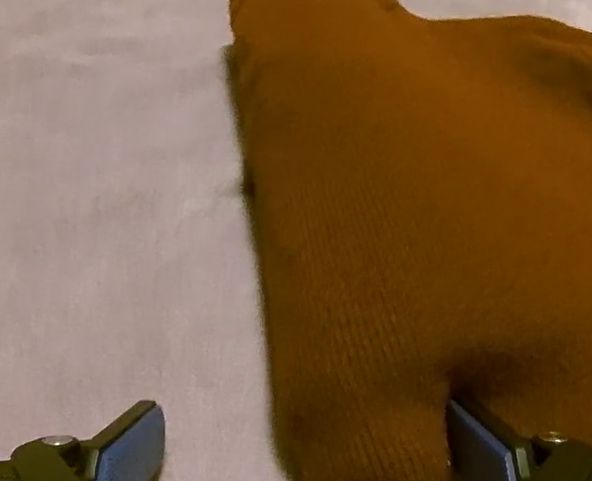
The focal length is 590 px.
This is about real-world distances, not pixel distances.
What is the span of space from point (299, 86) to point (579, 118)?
0.132 metres

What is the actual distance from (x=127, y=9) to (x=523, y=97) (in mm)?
224

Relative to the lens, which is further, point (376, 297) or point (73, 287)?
point (73, 287)

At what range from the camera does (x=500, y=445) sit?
0.107m

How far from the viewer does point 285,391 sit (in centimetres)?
15.6

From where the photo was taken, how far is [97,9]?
316mm

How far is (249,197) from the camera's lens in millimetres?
229

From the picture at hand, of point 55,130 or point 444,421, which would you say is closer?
point 444,421

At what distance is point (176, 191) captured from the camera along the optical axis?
0.225 m

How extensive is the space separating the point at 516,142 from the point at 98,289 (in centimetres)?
15.8

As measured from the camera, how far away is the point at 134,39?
29.8 cm

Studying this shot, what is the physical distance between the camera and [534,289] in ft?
0.524

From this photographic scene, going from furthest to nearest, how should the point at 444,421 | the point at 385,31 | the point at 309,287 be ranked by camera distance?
the point at 385,31, the point at 309,287, the point at 444,421

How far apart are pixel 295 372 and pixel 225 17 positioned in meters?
0.245

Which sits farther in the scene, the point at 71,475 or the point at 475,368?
the point at 475,368

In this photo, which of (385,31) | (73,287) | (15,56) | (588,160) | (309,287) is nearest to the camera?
(309,287)

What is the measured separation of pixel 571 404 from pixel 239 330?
105mm

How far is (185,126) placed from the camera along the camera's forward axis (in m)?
0.253

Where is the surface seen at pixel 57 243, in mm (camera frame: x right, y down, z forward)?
(-85, 0, 199)

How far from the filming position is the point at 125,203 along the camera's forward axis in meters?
0.216

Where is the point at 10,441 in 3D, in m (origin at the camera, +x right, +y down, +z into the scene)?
(-0.081, 0.056, 0.147)

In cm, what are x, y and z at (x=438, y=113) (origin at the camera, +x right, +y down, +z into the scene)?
(5.0, -4.5, 20.3)

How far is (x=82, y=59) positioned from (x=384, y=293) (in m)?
0.209
